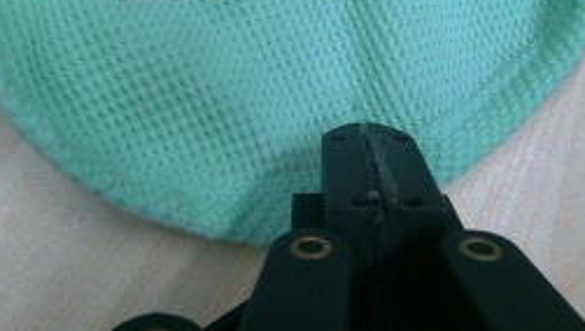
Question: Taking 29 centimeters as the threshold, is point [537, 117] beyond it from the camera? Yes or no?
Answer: No

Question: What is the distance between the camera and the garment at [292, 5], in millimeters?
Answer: 102 millimeters

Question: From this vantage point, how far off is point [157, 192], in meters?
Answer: 0.092 meters

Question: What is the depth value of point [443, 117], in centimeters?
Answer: 10.0 centimeters

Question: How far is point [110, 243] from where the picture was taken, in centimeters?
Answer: 10.7 centimeters

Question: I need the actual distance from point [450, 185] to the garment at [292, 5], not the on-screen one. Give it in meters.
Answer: 0.049 meters

